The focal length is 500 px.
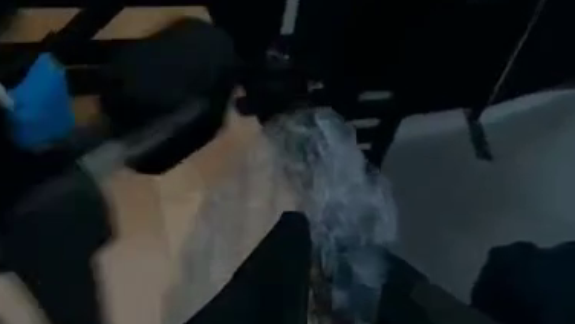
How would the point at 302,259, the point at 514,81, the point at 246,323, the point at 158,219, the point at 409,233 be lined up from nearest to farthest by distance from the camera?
the point at 246,323 < the point at 302,259 < the point at 158,219 < the point at 409,233 < the point at 514,81

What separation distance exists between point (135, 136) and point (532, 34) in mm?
1900

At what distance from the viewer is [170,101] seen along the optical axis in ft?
0.491

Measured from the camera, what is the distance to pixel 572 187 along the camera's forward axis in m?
1.755

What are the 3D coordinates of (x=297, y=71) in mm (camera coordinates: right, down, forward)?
(11, -108, 587)

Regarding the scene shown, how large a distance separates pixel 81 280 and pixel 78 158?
0.035m

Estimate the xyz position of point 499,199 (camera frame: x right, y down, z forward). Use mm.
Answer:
(685, 120, 1644)

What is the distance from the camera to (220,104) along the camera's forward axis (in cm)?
16.8

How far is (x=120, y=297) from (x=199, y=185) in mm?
126

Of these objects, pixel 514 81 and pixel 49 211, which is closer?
pixel 49 211

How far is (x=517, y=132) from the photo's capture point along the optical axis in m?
1.930

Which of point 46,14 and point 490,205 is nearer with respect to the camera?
point 46,14

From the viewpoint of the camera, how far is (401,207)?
1.546 meters

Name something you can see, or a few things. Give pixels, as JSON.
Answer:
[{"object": "bubble wrap", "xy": [334, 228]}]

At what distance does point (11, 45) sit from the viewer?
500 millimetres

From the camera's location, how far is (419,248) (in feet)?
4.735

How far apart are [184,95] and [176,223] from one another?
0.270 metres

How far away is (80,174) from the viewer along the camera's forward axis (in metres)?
0.137
